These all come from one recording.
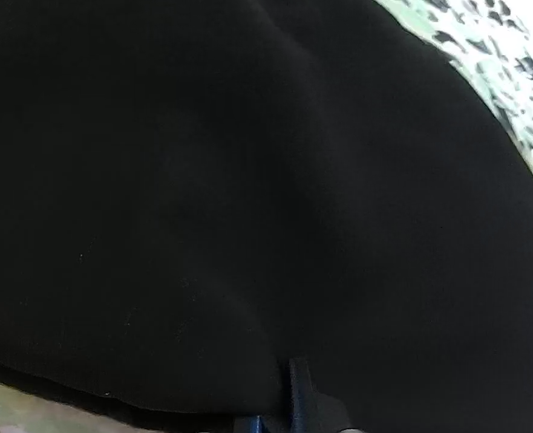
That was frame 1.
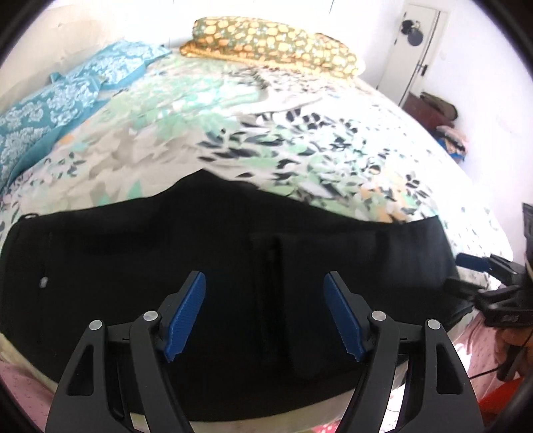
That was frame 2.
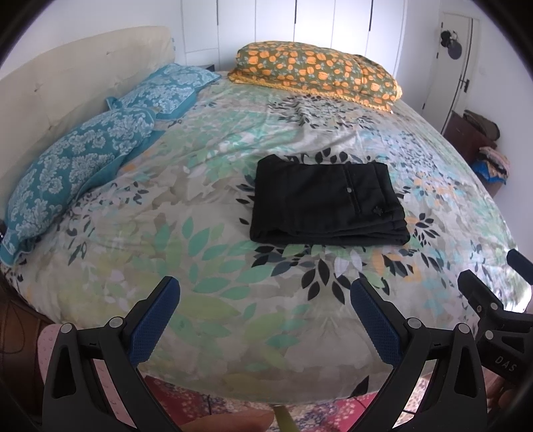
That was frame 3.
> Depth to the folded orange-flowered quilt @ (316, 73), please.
About 83.7 cm.
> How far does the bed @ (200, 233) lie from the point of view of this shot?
About 37.4 cm.
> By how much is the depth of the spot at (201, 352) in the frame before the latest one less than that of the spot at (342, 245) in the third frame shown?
22.1 cm.
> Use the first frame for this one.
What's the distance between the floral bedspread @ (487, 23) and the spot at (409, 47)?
About 28.1 cm.
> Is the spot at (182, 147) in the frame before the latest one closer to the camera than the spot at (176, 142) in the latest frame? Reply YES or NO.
YES.
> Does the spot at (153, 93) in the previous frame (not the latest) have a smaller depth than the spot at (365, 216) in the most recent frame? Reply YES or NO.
NO.
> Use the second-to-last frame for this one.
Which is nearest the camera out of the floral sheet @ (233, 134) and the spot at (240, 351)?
The spot at (240, 351).
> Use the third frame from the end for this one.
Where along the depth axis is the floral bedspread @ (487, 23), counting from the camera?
About 35.3 cm.
